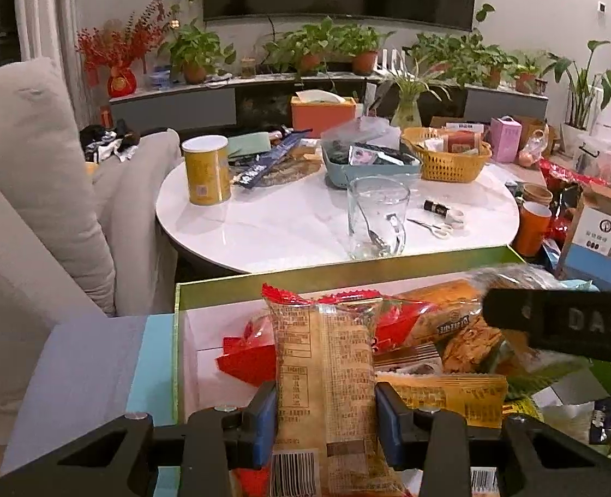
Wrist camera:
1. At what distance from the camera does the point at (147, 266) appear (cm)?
62.4cm
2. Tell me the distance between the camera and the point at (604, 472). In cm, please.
5.4cm
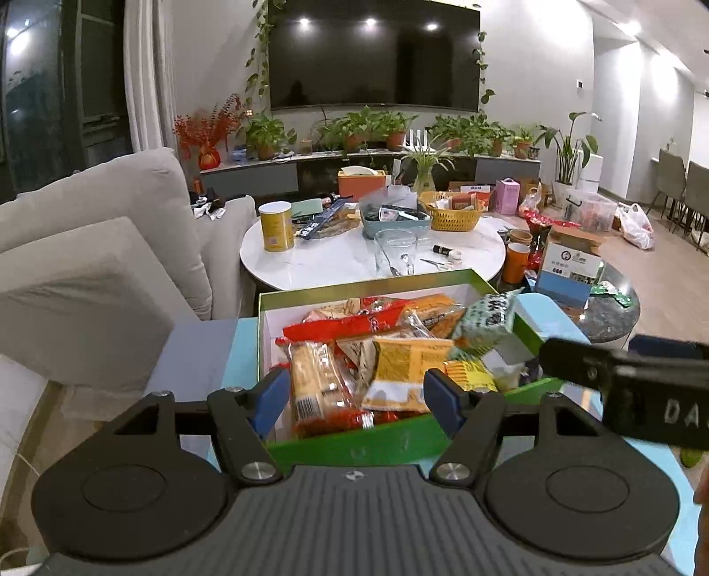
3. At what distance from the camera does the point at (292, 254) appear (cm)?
83.1cm
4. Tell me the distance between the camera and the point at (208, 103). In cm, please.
188.1cm
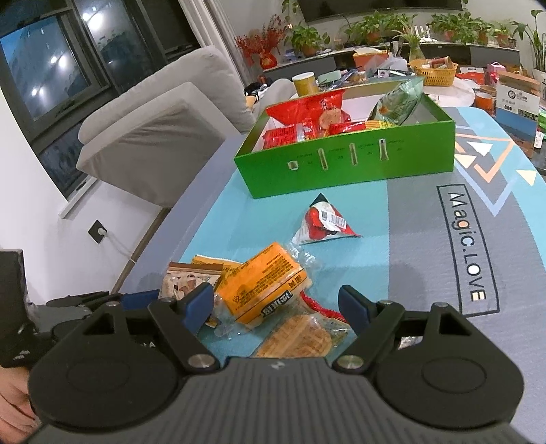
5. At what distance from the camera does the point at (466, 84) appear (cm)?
64.8cm
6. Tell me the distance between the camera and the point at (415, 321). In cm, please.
7.8cm
